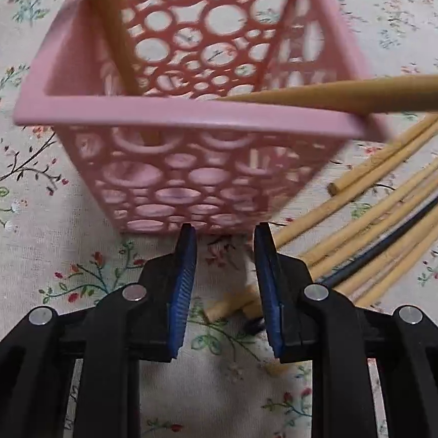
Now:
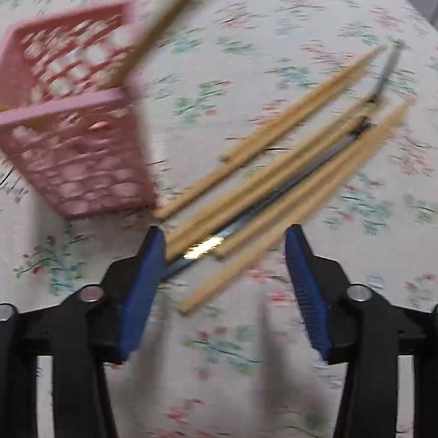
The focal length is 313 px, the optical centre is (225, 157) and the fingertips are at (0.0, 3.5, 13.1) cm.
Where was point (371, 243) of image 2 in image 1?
out of view
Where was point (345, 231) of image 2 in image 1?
[432, 289]
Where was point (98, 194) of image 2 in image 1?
[185, 218]
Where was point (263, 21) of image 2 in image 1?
[365, 27]
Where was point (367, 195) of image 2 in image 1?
out of view
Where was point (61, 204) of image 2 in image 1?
[128, 221]
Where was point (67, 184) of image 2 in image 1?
[151, 207]
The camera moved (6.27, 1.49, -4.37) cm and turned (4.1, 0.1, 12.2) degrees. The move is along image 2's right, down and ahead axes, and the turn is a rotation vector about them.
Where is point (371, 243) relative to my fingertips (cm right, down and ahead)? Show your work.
In image 1: out of view, so can't triangulate
Depth by eye ≈ 17.8 cm
Right of the camera ≈ 9.3 cm
Down from the camera ≈ 5.4 cm
Offset = (right, down, depth) - fingertips = (9.3, 5.4, 17.8) - (0.0, 3.5, 13.1) = (9.3, 1.9, 4.7) cm
If I closed now, would that point be between the fingertips? no
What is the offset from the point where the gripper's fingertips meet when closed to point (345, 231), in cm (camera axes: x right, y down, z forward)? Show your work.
In image 1: (432, 289)
Lens distortion: too large to triangulate
Depth by eye ≈ 18.3 cm
Right of the camera ≈ 7.5 cm
Down from the camera ≈ 4.6 cm
Offset = (right, down, depth) - fingertips = (7.5, 4.6, 18.3) - (0.0, 3.5, 13.1) = (7.5, 1.1, 5.2) cm
If I closed now, would that point be between the fingertips? no
